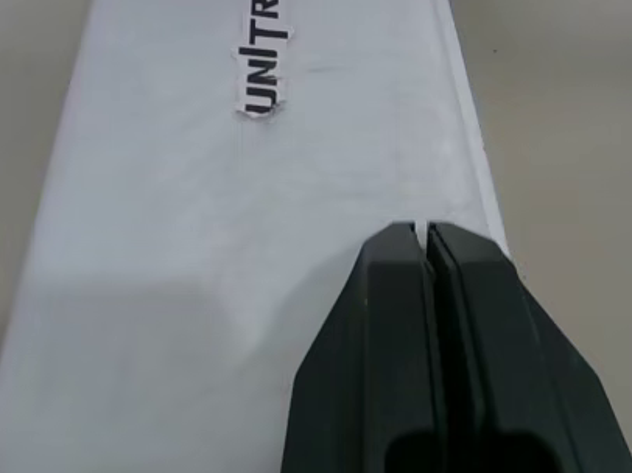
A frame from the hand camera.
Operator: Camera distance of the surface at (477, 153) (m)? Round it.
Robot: 0.11 m from the camera.
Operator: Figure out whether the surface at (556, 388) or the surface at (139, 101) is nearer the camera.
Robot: The surface at (556, 388), by the look of it.
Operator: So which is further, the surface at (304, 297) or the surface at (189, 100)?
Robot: The surface at (189, 100).
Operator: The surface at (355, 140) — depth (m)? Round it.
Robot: Around 0.11 m.
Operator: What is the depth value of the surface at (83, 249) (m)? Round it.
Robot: It's 0.11 m away.
